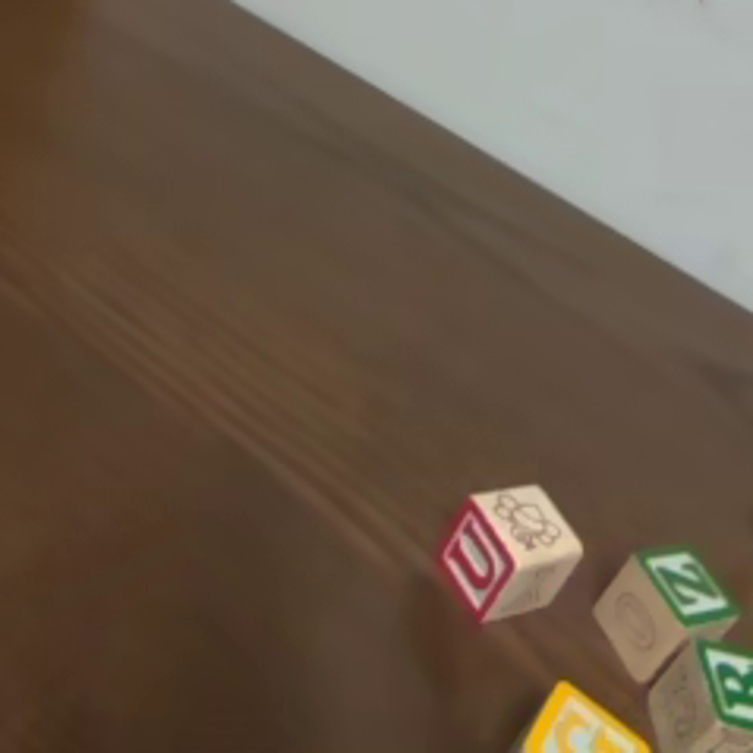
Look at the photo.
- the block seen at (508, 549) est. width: 41 mm
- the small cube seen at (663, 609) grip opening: 40 mm
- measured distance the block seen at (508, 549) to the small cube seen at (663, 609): 56 mm
